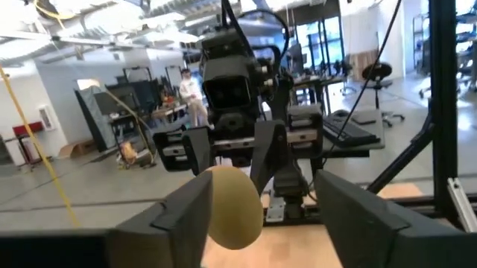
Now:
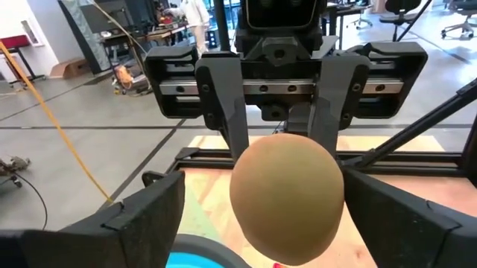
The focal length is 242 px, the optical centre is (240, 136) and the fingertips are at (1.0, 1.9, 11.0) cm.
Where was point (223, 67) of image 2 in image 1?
[198, 135]
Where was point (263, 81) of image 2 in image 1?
[227, 141]
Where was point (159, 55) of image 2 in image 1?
[162, 131]
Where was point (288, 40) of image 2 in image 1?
[236, 114]
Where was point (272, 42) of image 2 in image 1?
[226, 116]
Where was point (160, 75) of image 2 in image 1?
[164, 143]
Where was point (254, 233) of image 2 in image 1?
[215, 225]
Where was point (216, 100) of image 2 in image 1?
[194, 155]
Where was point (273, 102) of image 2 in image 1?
[239, 154]
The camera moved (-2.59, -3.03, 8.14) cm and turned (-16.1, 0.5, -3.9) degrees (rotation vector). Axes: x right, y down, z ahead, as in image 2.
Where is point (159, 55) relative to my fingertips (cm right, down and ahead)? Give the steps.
In image 1: (162, 131)
Lens distortion: small
With the camera's turn undone = (162, 131) rotated by (16.1, -0.5, 3.9) degrees = (159, 55)
Parallax in x = 159 − 159 = 0 px, too small to triangulate
Depth by eye ≈ 16.1 cm
Right of the camera = (x − centre x) × depth ÷ focal length = (159 − 240) × 16.1 ÷ 242 = -5.4 cm
Down from the camera = (y − centre y) × depth ÷ focal length = (55 − 136) × 16.1 ÷ 242 = -5.4 cm
Offset = (right, down, depth) − fingertips = (-5.4, -5.4, 16.1) − (1.0, 1.9, 11.0) = (-6.4, -7.3, 5.1) cm
Would closing now pinch that exact spot? no
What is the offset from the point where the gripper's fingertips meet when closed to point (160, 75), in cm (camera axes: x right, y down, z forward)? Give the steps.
In image 1: (164, 143)
Lens distortion: small
With the camera's turn undone = (164, 143) rotated by (16.1, -0.5, 3.9) degrees = (161, 68)
Parallax in y = 68 − 75 = -7 px, too small to triangulate
Depth by eye ≈ 17.6 cm
Right of the camera = (x − centre x) × depth ÷ focal length = (160 − 240) × 17.6 ÷ 242 = -5.8 cm
Down from the camera = (y − centre y) × depth ÷ focal length = (75 − 136) × 17.6 ÷ 242 = -4.4 cm
Offset = (right, down, depth) − fingertips = (-5.8, -4.4, 17.6) − (1.0, 1.9, 11.0) = (-6.8, -6.3, 6.6) cm
Would closing now pinch that exact spot? no
